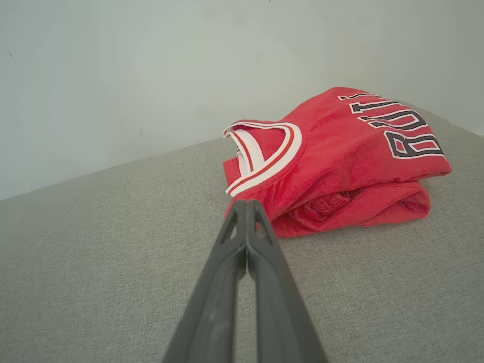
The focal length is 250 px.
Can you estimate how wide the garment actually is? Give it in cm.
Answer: ~21.3 cm.
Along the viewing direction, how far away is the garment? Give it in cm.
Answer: ~19.8 cm.
